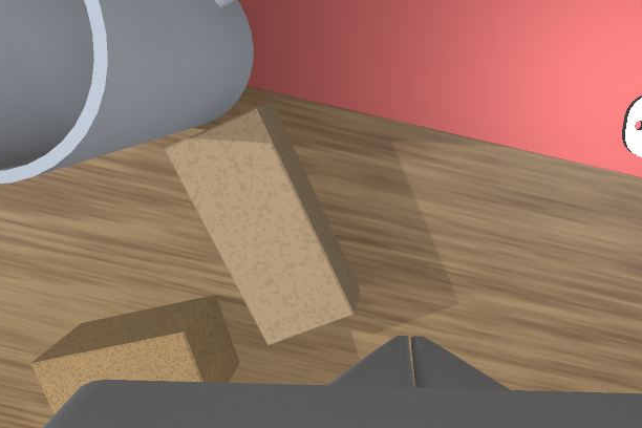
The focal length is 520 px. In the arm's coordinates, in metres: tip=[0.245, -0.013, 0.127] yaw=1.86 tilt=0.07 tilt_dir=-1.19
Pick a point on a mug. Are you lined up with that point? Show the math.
Mug: at (46, 56)
Spot straight below the gripper: (411, 216)
Gap right in the image ≈ -0.130 m
Gap up in the image ≈ 0.063 m
Image right, in the arm's axes = (cos(yaw), sin(yaw)) = (cos(1.86), sin(1.86)) = (-0.285, 0.958)
Image up, in the arm's axes = (-sin(yaw), cos(yaw)) = (-0.958, -0.285)
Move = gap right × image right + gap up × image up = -0.130 × (-0.285, 0.958) + 0.063 × (-0.958, -0.285) = (-0.023, -0.142) m
New position = tip + move = (0.245, -0.013) + (-0.023, -0.142) = (0.222, -0.155) m
Distance to move = √((-0.023)² + (-0.142)²) = 0.144 m
Lined up (within 0.02 m)? 0.144 ≥ 0.02, so no
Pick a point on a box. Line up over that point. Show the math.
Box: at (266, 223)
Spot straight below the gripper: (411, 216)
Gap right in the image ≈ -0.057 m
Gap up in the image ≈ 0.002 m
Image right, in the arm's axes = (cos(yaw), sin(yaw)) = (cos(1.86), sin(1.86)) = (-0.285, 0.958)
Image up, in the arm's axes = (-sin(yaw), cos(yaw)) = (-0.958, -0.285)
Move = gap right × image right + gap up × image up = -0.057 × (-0.285, 0.958) + 0.002 × (-0.958, -0.285) = (0.014, -0.055) m
New position = tip + move = (0.245, -0.013) + (0.014, -0.055) = (0.259, -0.068) m
Distance to move = √(0.014² + (-0.055)²) = 0.057 m
Lined up already (within 0.02 m)? 0.057 ≥ 0.02, so no
